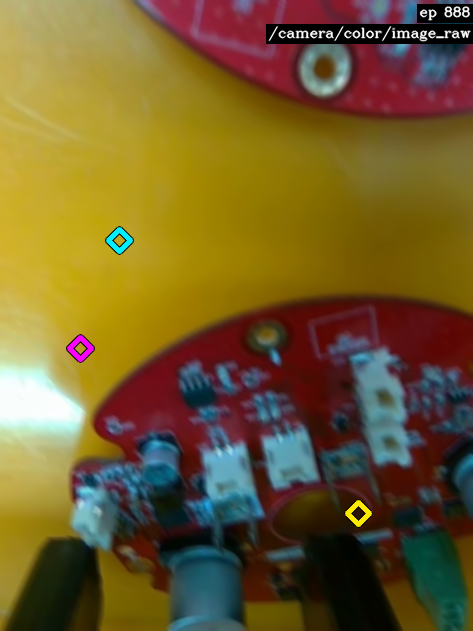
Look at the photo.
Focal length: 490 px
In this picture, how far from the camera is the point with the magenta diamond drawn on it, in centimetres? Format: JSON {"value_cm": 9.0}
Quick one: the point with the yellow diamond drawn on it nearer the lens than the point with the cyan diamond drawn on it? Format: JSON {"value": false}
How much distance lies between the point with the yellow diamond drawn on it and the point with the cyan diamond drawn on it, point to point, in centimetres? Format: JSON {"value_cm": 7.5}
